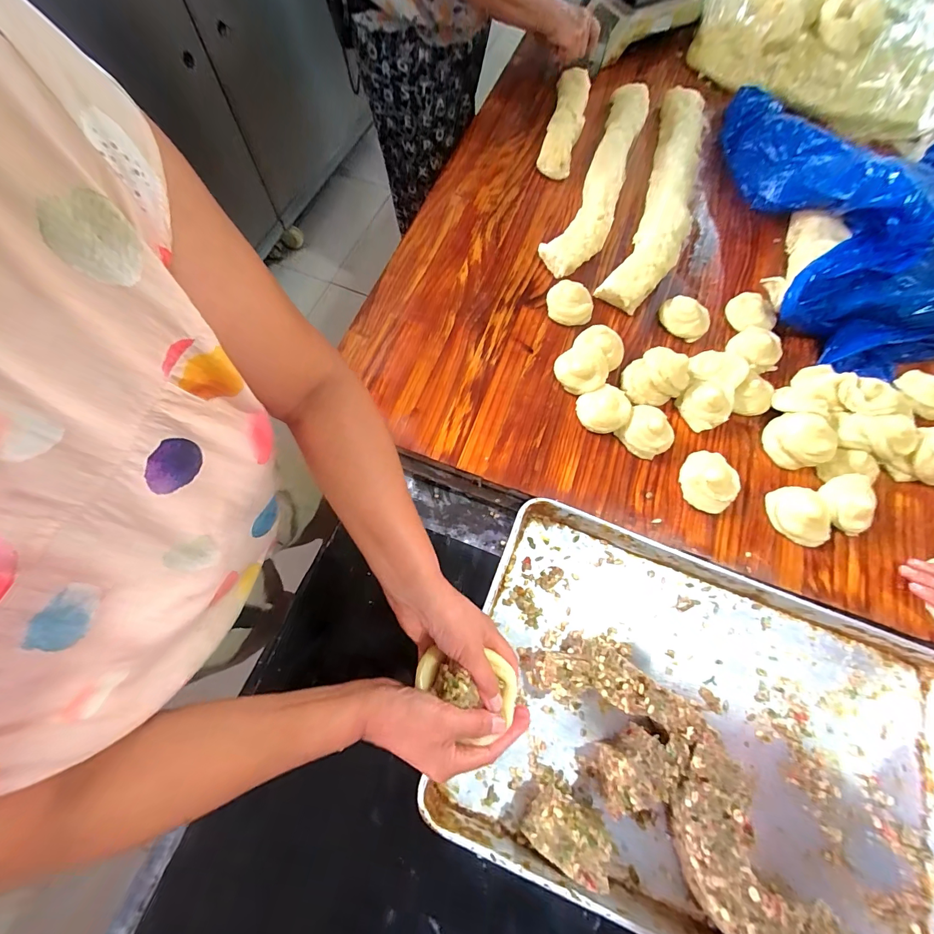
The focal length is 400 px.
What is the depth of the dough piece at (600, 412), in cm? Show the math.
Endpoints: (575, 409), (632, 409)
Actual size ≈ 8.8 cm
Size in the image = 632 - 575 = 57 px
Depth = focal length · actual size / size in the image = 400 · 8.8 / 57 = 61.8 cm
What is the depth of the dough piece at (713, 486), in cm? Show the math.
Endpoints: (710, 452), (710, 514)
Actual size ≈ 9.1 cm
Size in the image = 514 - 452 = 62 px
Depth = focal length · actual size / size in the image = 400 · 9.1 / 62 = 58.7 cm
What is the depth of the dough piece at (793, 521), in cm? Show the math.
Endpoints: (767, 516), (831, 516)
Actual size ≈ 9.1 cm
Size in the image = 831 - 767 = 64 px
Depth = focal length · actual size / size in the image = 400 · 9.1 / 64 = 56.9 cm
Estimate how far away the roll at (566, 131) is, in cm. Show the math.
Endpoints: (579, 66), (549, 179)
Actual size ≈ 24.5 cm
Size in the image = √((579 - 549)² + (179 - 66)²) = 117 px
Depth = focal length · actual size / size in the image = 400 · 24.5 / 117 = 83.8 cm
